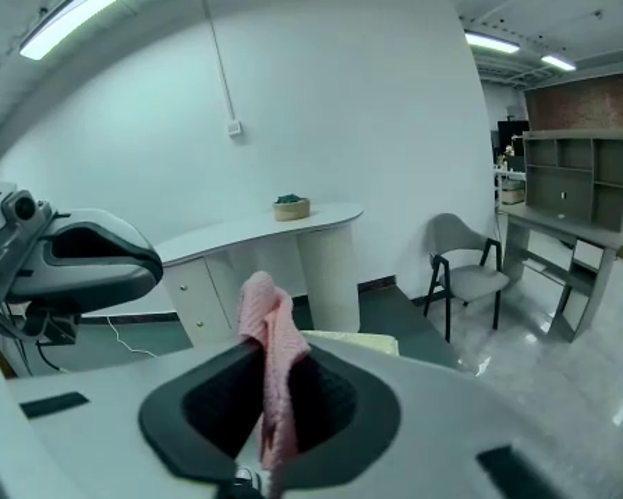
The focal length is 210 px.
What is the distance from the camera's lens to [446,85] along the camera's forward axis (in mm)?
1196

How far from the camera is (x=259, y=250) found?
1.44 meters

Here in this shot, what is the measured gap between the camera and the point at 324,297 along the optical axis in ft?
3.61

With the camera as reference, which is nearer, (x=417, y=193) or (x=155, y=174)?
(x=155, y=174)

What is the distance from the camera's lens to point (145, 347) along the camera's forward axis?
123.8cm

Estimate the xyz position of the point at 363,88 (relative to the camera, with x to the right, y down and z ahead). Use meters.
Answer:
(0.379, -1.038, 1.153)

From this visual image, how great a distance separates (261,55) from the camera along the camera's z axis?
99.2 centimetres

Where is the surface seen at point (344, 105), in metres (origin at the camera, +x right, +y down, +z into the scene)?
(0.247, -0.919, 1.179)

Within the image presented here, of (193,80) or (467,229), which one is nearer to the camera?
(193,80)

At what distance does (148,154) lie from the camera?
42.64 inches

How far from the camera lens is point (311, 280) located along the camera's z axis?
109.1 cm

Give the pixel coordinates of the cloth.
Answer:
[269,357]

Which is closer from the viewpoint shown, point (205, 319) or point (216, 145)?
point (205, 319)

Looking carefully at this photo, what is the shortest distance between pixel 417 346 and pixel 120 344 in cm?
216.9

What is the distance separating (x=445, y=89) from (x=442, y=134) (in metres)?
0.35

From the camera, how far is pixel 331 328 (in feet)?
3.83

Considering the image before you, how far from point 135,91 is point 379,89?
172.6 centimetres

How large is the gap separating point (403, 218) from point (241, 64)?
1.54 m
